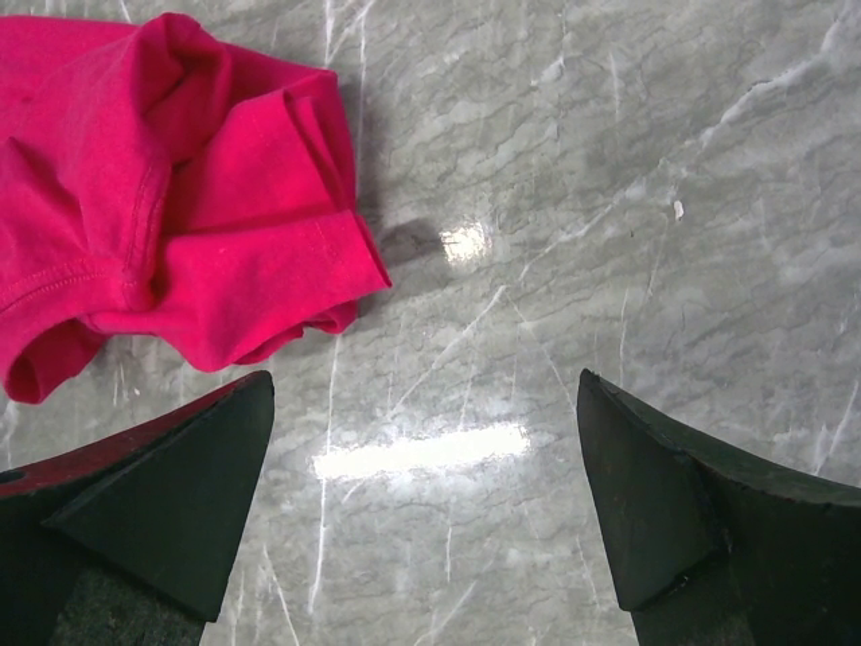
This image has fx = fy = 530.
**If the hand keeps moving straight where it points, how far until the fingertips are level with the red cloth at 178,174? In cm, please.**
12.5 centimeters ahead.

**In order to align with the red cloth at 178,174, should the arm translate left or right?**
Left, judging by the image.

